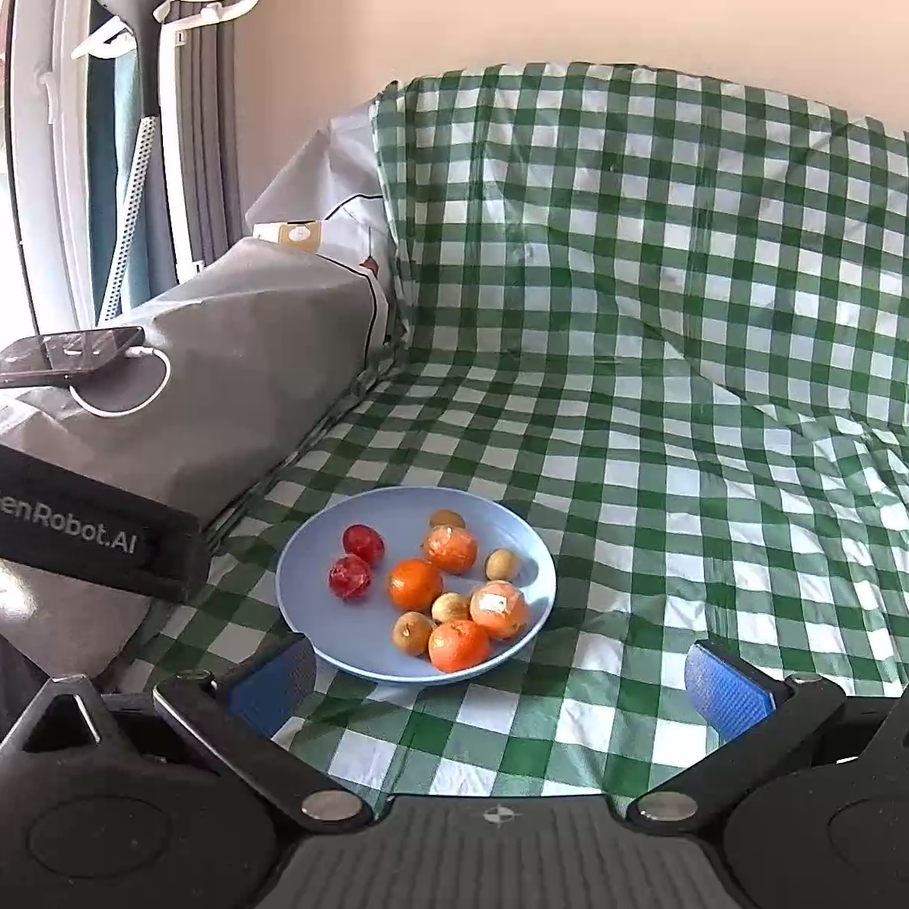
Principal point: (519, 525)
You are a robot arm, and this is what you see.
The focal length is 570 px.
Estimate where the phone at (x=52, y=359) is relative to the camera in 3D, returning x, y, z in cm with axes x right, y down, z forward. (-34.3, -11.3, 32.4)
